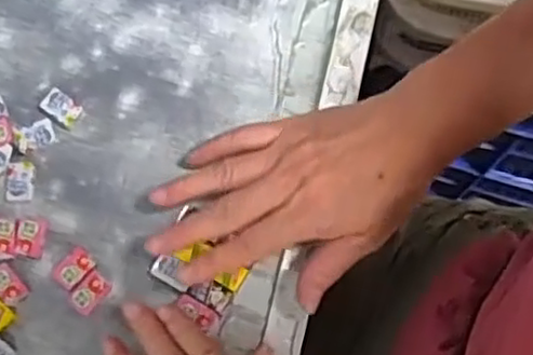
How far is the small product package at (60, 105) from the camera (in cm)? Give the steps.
Opposite edges: (45, 95), (78, 120)
Real size ≈ 2.8 cm
Size in pixels = sqrt((78 - 45)^2 + (120 - 95)^2) = 41 px
Focal length ≈ 740 px
Depth = focal length * real size / size in pixels = 740 * 2.8 / 41 = 50.5 cm
